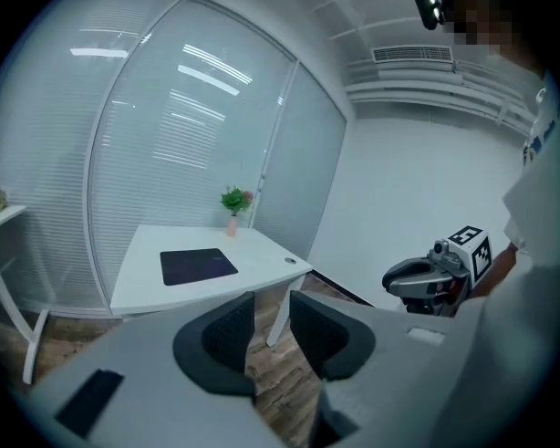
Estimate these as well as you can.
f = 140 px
How far away from the viewer does the spot at 151,232 sit (meters)?
0.579 meters
What's the z-distance of the spot at 296,115 from the camera (meters)?
1.111 meters
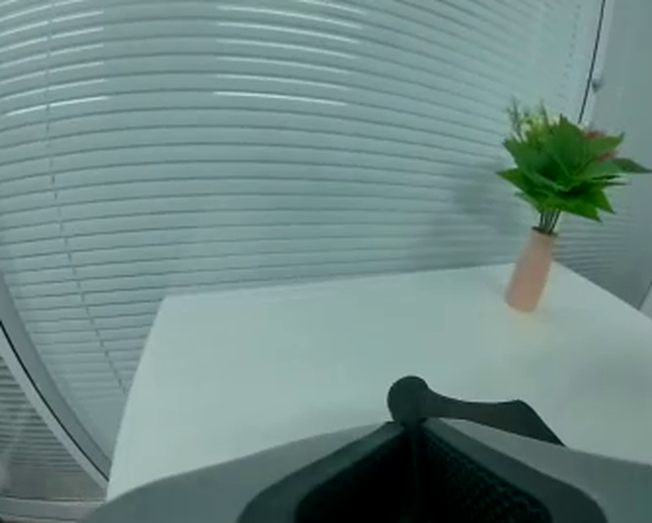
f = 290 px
How far away from the viewer does the spot at 504,53 sit (meters)?
0.392 meters
What's the z-distance of the spot at 629,86 from the camera (meters)?
0.433 meters
